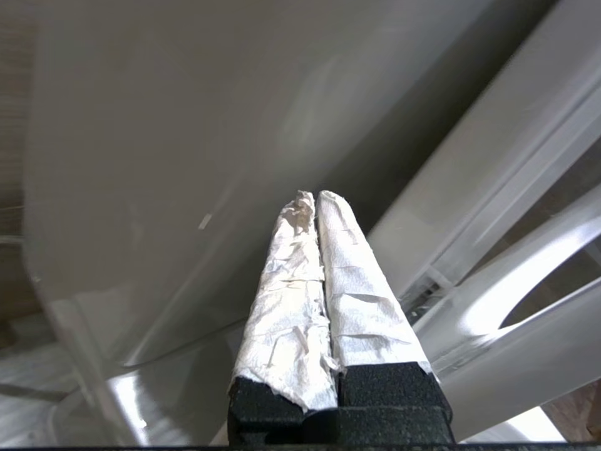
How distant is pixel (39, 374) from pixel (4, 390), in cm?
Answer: Around 4.5 cm.
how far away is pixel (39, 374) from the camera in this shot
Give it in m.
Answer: Roughly 0.563 m from the viewpoint.
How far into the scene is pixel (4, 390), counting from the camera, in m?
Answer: Depth: 0.528 m.
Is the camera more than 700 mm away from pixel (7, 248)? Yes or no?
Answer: no
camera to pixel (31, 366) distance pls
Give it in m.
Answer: About 0.563 m from the camera.
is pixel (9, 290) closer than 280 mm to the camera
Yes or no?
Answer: no
